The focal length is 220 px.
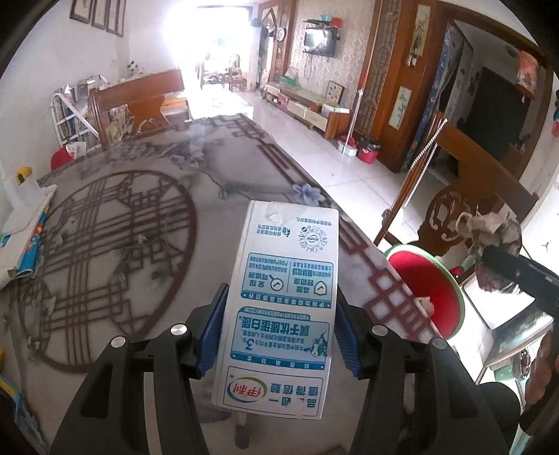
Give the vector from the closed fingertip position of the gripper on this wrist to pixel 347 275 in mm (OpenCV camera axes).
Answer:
(92, 17, 144)

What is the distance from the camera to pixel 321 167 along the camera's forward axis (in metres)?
1.917

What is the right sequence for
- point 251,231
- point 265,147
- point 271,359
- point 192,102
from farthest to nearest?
1. point 192,102
2. point 265,147
3. point 251,231
4. point 271,359

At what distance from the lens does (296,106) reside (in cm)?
263.0

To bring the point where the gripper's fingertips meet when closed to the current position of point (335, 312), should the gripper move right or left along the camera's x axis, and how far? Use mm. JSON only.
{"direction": "right", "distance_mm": 27}

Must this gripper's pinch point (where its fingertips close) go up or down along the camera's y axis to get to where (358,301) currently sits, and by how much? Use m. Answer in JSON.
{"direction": "down", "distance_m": 0.047}

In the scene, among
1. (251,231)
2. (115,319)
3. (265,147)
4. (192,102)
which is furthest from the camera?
(192,102)

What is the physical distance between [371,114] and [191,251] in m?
2.472

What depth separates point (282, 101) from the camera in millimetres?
2883

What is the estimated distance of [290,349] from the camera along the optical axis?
0.273 feet

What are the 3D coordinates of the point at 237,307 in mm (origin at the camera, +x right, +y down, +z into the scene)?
(-19, 32, 92)

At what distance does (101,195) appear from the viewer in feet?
1.091

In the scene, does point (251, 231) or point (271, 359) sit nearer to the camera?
point (271, 359)

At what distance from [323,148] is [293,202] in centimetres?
211.0

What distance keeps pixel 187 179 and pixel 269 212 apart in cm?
33.3

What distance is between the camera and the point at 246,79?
385.8 cm

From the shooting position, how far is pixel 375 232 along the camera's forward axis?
1.421 meters

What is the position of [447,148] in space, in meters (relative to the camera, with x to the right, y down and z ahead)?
(0.495, -0.256, 0.448)

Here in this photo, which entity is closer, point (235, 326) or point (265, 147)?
point (235, 326)

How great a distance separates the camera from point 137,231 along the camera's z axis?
28.5 centimetres

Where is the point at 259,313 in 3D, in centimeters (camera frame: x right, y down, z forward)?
(-0.9, 3.4, 9.1)

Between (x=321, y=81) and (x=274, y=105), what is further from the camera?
(x=274, y=105)

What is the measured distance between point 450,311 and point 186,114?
0.960 meters

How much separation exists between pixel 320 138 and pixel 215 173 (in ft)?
7.672

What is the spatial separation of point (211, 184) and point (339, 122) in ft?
7.935

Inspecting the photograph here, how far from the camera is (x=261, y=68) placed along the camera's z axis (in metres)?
3.629

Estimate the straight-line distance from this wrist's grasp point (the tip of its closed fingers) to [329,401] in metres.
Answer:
0.148
